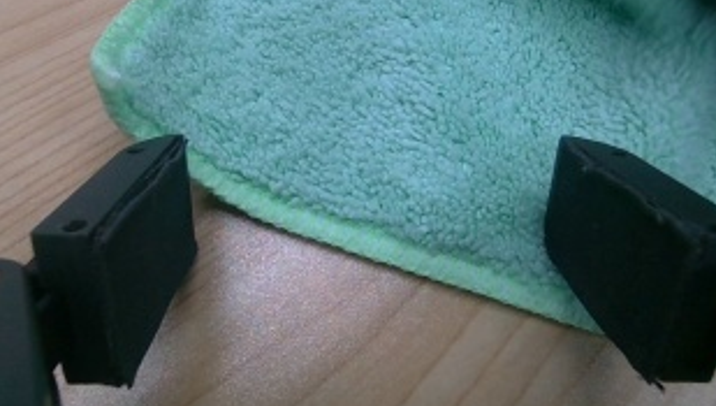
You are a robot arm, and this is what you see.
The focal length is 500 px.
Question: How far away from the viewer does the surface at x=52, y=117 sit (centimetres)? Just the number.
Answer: 11.0

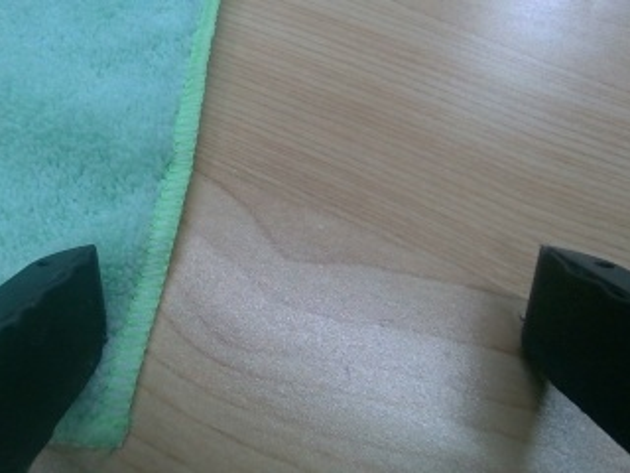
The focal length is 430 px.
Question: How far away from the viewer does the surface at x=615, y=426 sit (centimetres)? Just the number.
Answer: 7.1

